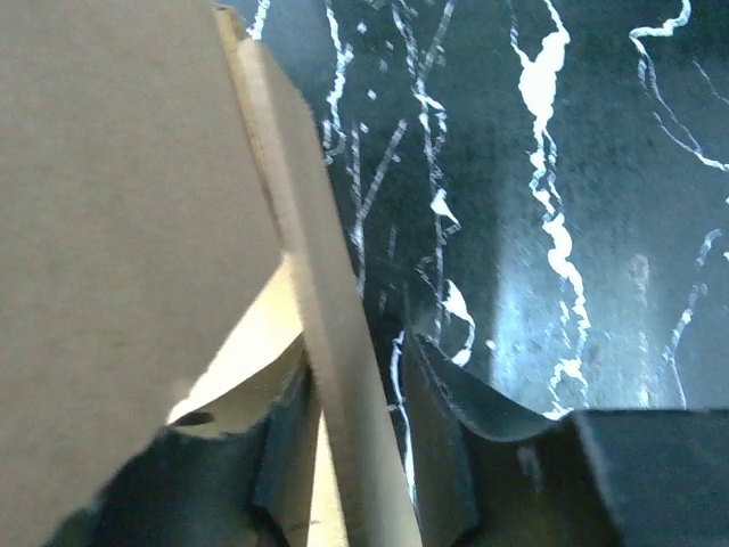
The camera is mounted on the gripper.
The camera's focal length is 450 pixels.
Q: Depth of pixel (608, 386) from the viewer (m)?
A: Its depth is about 0.151 metres.
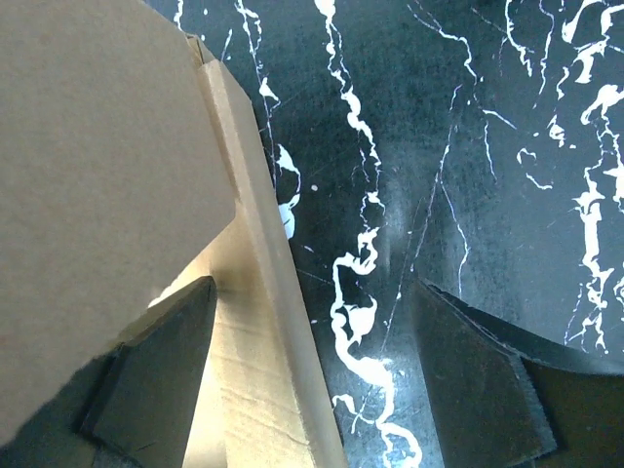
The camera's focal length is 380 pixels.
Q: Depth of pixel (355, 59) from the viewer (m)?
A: Its depth is about 0.175 metres.
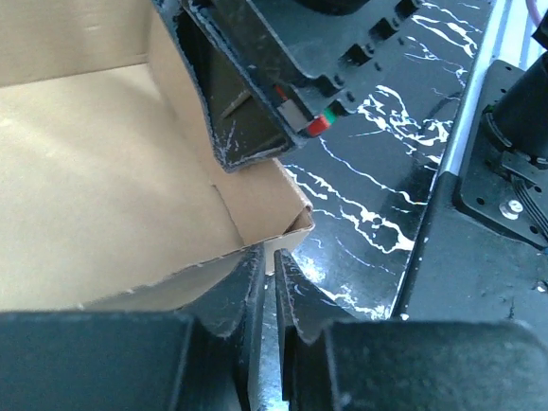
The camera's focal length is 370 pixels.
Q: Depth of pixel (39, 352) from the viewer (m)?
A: Its depth is about 0.035 metres.
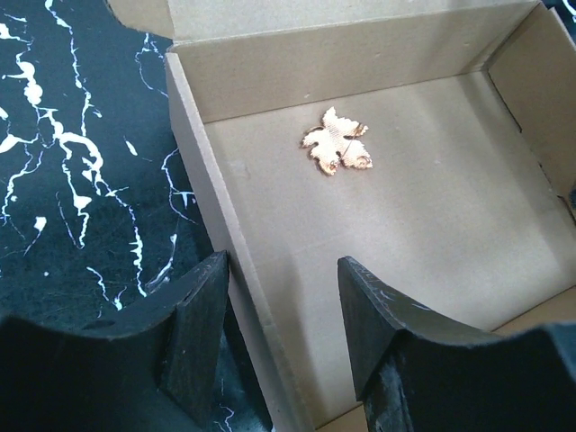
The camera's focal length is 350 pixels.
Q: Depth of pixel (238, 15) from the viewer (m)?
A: Its depth is about 0.156 metres.
